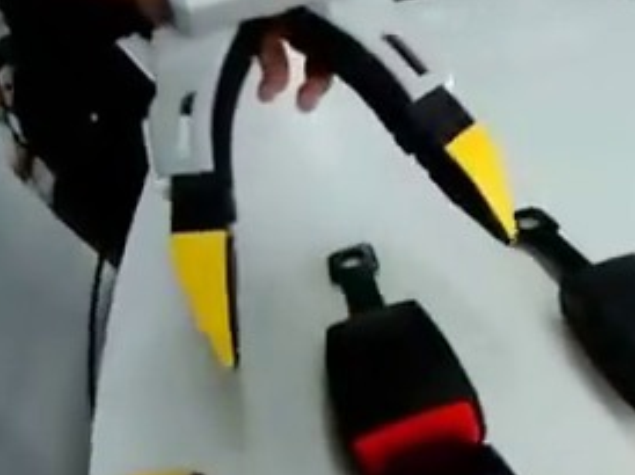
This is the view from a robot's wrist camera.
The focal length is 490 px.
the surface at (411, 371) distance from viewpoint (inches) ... 6.4
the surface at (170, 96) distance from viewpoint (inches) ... 6.9
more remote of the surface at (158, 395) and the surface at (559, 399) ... surface at (158, 395)
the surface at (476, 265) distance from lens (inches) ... 9.8
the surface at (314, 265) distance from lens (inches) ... 11.5
